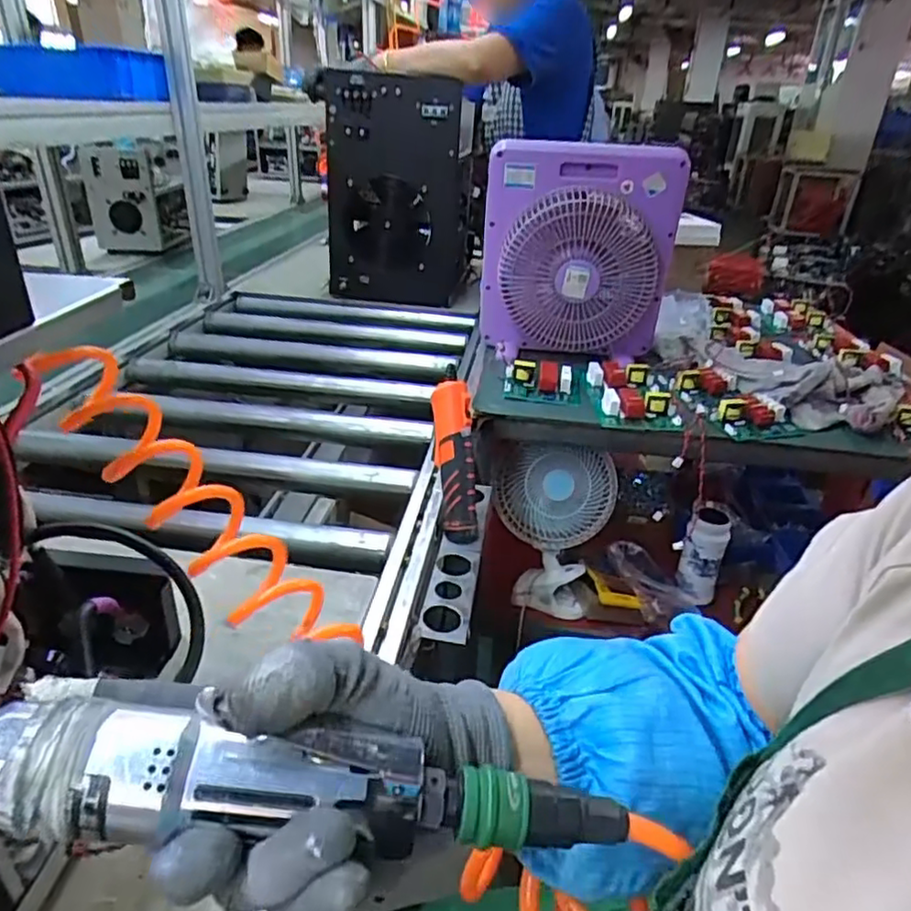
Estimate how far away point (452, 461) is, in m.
0.776
